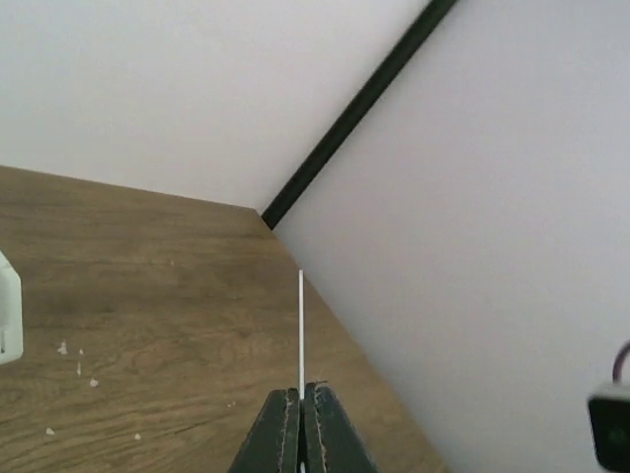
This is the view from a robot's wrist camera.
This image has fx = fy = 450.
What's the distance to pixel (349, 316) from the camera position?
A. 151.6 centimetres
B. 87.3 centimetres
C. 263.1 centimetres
B.
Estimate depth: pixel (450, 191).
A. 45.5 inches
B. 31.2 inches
B.
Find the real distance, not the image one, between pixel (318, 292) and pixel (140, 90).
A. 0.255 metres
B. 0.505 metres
B.
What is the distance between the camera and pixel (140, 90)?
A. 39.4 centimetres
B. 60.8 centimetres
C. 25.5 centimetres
B.
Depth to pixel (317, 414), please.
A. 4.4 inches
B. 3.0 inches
B.
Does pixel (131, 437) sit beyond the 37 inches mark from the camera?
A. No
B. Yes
A.
